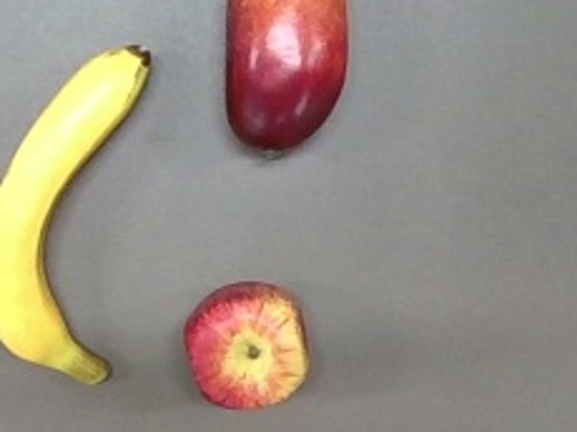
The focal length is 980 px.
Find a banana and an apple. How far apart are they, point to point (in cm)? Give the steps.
Banana: pixel (96, 96), depth ≈ 51.2 cm
Apple: pixel (242, 330), depth ≈ 51.3 cm
Gap in the image plane ≈ 14.5 cm
Depth gap = 51.3 - 51.2 = 0.1 cm
Total distance = √(gap in the image plane² + depth gap²) = √(14.5² + 0.1²) = 14.5 cm
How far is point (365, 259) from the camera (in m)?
0.564
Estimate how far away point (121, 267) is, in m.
0.564
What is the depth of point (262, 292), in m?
0.520
